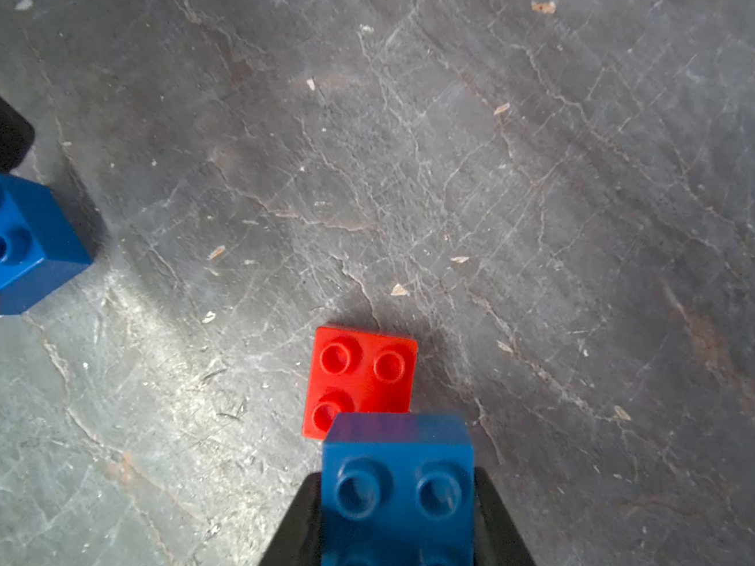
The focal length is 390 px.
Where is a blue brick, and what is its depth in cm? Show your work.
Pixel: (398, 460)
Edge pixels: (323, 507), (473, 510)
Size in pixels = sqrt((473 - 323)^2 + (510 - 507)^2) = 150 px
True size: about 3.1 cm
Depth = focal length * true size / size in pixels = 390 * 3.1 / 150 = 8.1 cm
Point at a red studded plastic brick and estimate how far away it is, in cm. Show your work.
Pixel: (363, 366)
Edge pixels: (308, 380), (410, 395)
Size in pixels = sqrt((410 - 308)^2 + (395 - 380)^2) = 103 px
True size: about 3.2 cm
Depth = focal length * true size / size in pixels = 390 * 3.2 / 103 = 12.1 cm
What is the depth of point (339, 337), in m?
0.121
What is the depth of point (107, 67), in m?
0.140
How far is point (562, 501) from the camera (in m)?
0.137
